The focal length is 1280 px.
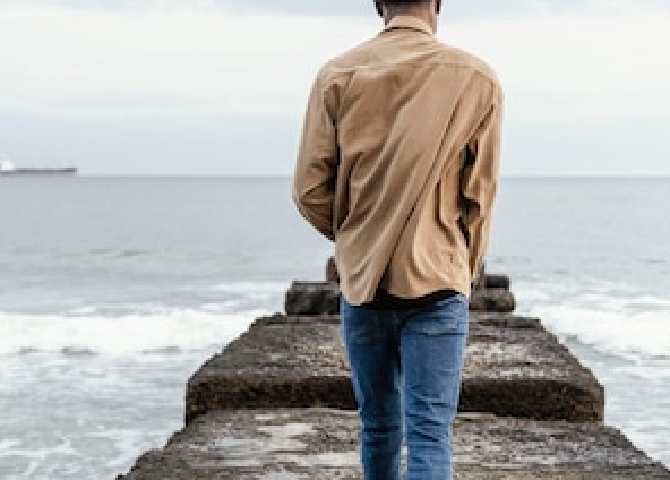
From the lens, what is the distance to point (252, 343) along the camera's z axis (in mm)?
6144

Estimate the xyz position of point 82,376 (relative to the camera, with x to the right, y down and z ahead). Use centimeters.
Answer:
(-272, 149, 1401)

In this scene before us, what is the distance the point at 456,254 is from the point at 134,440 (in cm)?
774

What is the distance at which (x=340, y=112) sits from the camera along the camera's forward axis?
272 centimetres

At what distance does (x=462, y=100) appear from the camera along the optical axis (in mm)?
2633

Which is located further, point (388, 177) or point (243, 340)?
point (243, 340)

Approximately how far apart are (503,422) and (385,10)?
2.29 meters

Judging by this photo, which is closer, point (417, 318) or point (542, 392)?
point (417, 318)

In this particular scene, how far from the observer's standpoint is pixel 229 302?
23587 millimetres

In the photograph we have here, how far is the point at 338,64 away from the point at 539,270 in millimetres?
28048

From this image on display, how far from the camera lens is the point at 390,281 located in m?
2.65

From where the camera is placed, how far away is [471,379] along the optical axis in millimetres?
5103

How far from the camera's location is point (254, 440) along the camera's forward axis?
14.8 ft

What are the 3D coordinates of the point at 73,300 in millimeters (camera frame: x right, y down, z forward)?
(-4869, 1125, 24215)

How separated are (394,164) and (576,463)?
73.3 inches

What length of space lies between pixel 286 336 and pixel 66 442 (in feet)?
13.7

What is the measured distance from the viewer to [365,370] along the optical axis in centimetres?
283

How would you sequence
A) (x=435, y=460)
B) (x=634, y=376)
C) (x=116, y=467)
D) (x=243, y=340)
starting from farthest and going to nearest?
(x=634, y=376)
(x=116, y=467)
(x=243, y=340)
(x=435, y=460)

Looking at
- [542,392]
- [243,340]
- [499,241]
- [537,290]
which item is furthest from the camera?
[499,241]

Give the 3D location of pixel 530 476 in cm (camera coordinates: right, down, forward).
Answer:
(61, 74, 396)

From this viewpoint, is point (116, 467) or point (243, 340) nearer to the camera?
point (243, 340)

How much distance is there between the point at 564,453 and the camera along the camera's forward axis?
14.0ft

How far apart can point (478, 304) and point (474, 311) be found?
1.18ft
